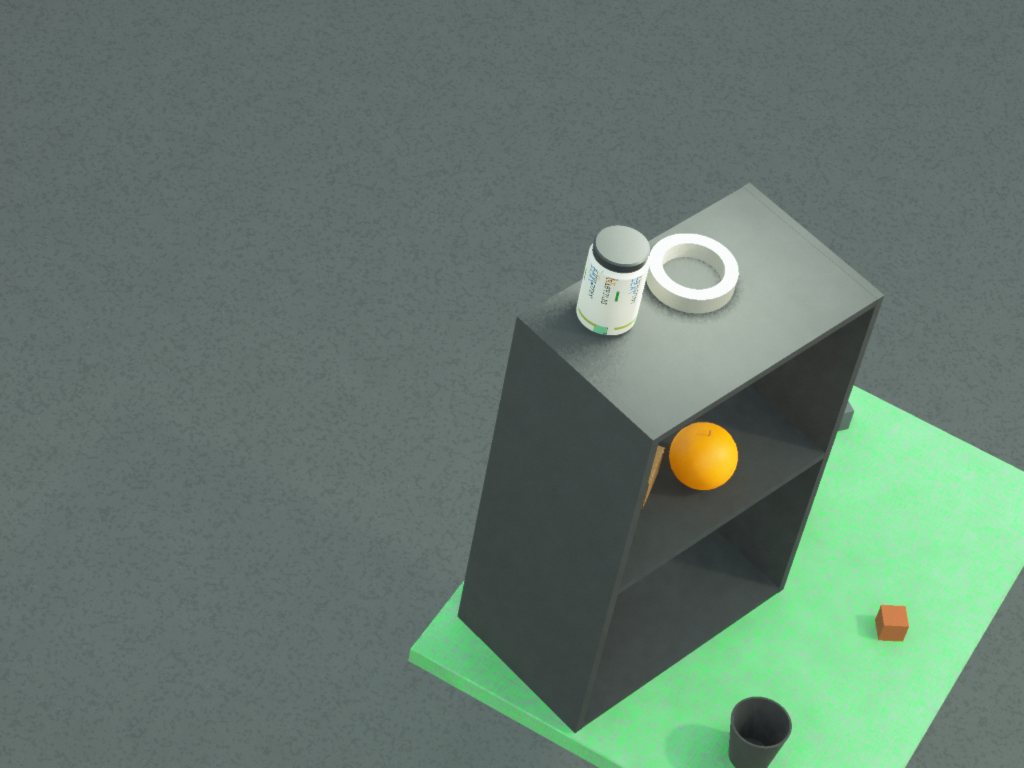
**Question:** How far would I have to move to get from the block at 892,623 to the jar at 613,280 in a straight line?
**Answer:** 0.80 meters

**Question:** quick q: the spot at 19,162 farther from cam than the block at 892,623?
**Answer:** Yep

**Question:** Give the depth of the spot at 567,32 relative to the camera.
**Answer:** 5.76 meters

**Question:** Which is farther away in this picture, the spot at 450,569 or the jar at 613,280?
**Answer:** The spot at 450,569

**Question:** Is the cup at 757,732 more distant from the camera than 2 meters?
**Answer:** Yep

**Question:** How much distance separates the camera from the spot at 777,460?
**Answer:** 3.44 meters

**Question:** Please report the distance between the lens and the spot at 562,760.
**Answer:** 4.55 meters

